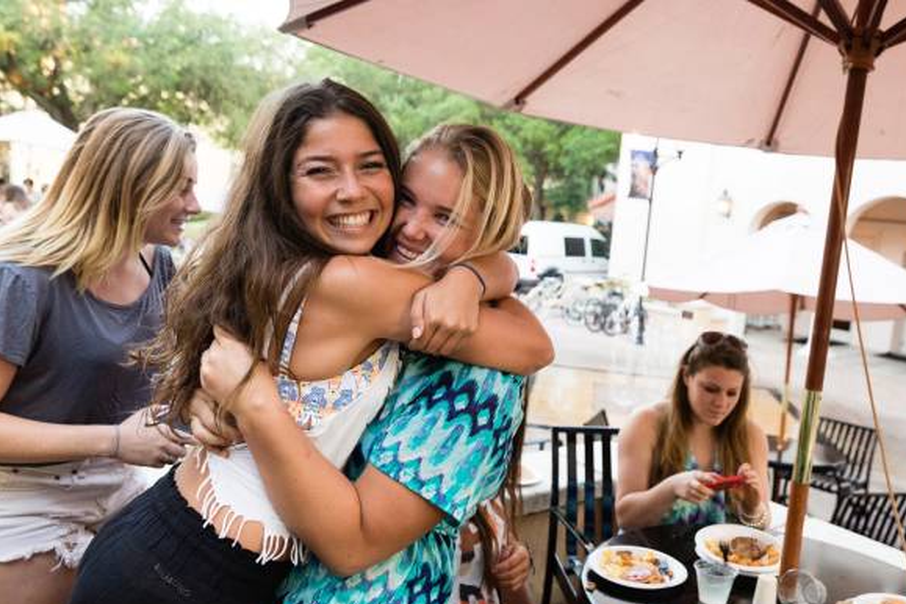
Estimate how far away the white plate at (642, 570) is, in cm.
263.7
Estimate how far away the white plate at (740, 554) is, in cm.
294.2
